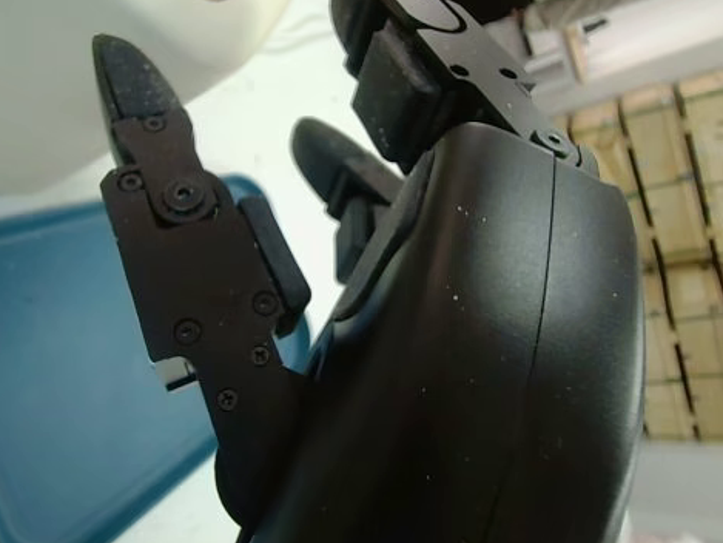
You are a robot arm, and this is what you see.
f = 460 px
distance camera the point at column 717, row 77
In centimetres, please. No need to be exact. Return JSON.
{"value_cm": 259}
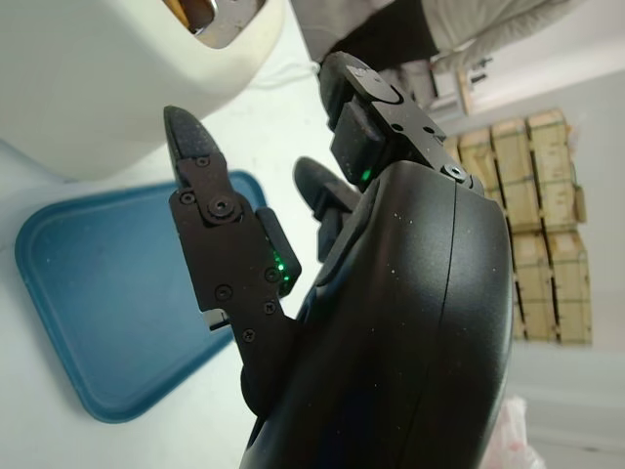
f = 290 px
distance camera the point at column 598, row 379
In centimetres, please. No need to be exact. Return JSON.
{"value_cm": 267}
